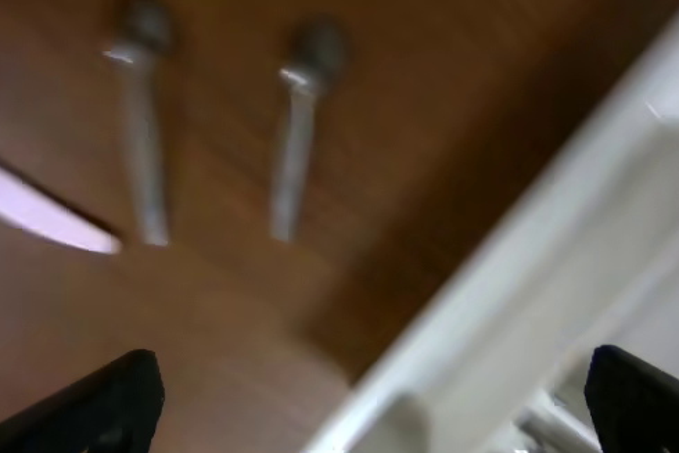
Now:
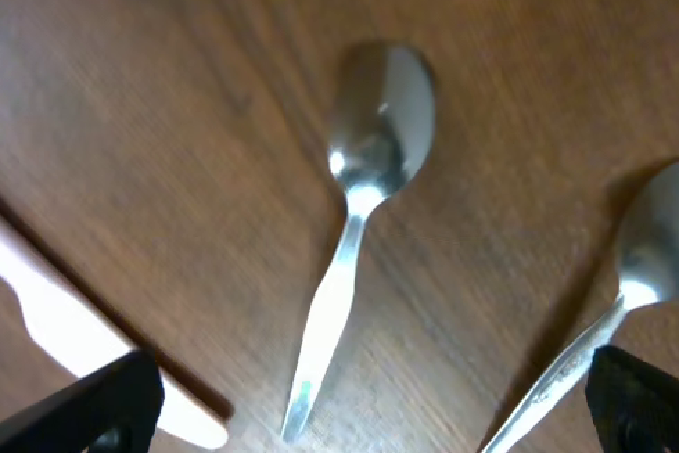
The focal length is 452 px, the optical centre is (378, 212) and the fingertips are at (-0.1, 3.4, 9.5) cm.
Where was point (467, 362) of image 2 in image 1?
[237, 157]
